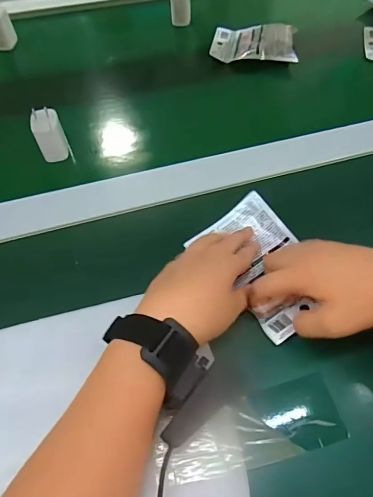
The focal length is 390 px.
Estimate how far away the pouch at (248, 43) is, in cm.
61.1
